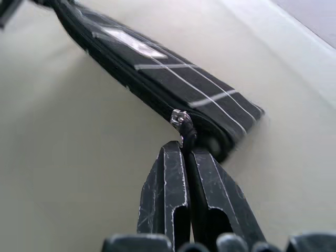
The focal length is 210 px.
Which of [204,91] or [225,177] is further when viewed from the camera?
[204,91]

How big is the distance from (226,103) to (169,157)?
0.07 m

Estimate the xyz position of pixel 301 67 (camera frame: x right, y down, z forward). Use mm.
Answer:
(138, -60, 209)

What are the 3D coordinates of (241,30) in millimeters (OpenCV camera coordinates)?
(86, -108, 233)

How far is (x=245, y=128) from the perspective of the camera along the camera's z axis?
122 mm

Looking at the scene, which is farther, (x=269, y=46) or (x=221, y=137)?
(x=269, y=46)

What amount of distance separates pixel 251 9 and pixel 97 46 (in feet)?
0.69

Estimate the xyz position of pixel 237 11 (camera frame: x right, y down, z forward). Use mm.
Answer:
(85, -137, 246)

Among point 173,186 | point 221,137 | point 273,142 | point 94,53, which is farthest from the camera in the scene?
point 273,142

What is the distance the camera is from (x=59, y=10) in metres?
0.14

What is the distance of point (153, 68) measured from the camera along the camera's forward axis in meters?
0.12

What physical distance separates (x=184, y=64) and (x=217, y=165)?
0.361 ft

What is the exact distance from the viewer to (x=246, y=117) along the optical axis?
0.14 meters

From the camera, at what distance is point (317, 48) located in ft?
0.71

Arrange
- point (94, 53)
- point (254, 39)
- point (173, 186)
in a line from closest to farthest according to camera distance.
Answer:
point (173, 186) → point (94, 53) → point (254, 39)

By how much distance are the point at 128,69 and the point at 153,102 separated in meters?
0.02

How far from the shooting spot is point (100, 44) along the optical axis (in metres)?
0.12

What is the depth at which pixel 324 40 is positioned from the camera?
8.61 inches

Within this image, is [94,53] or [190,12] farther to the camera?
[190,12]

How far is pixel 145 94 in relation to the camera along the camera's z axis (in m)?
0.11

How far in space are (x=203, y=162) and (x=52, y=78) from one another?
0.717 ft

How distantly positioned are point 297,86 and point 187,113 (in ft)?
0.53

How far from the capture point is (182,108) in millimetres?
99
